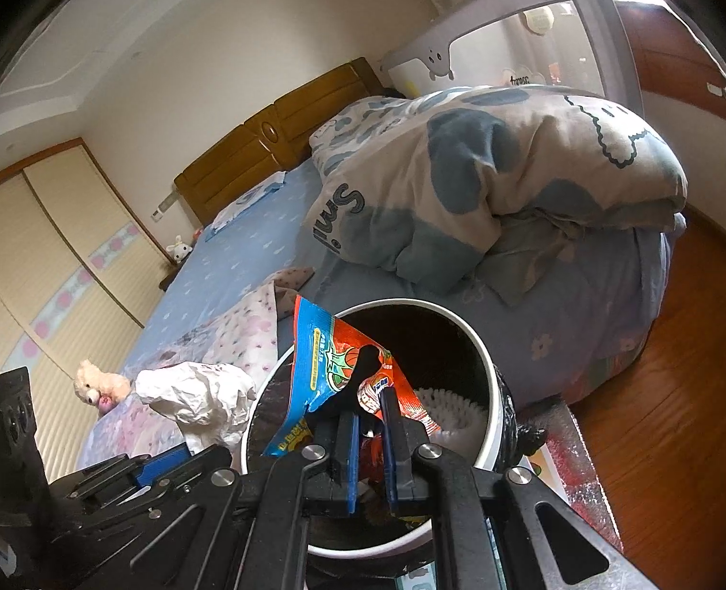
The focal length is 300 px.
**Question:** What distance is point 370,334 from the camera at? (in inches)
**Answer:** 10.4

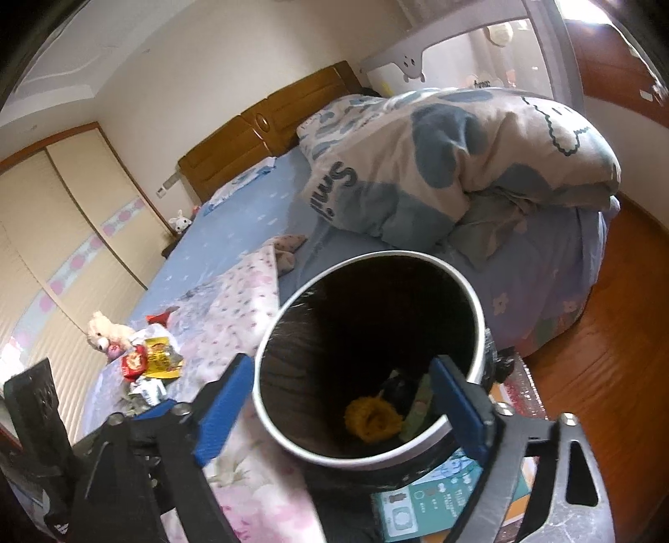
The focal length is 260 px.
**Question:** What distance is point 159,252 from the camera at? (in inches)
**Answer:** 82.6

